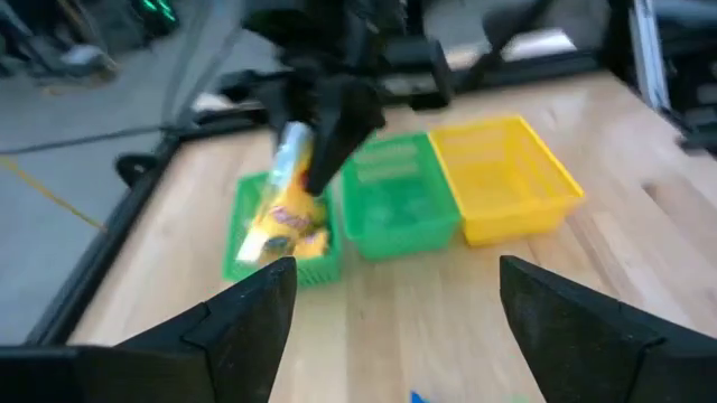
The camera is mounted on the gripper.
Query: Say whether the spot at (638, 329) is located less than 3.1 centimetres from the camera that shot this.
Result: Nope.
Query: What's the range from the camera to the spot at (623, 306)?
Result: 7.2 centimetres.
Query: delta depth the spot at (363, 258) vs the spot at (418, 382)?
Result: 9.8 centimetres.
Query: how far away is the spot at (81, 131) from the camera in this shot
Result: 274.9 centimetres.
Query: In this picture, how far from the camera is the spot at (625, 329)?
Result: 6.2 centimetres.
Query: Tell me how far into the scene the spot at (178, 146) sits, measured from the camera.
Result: 63.3 centimetres.
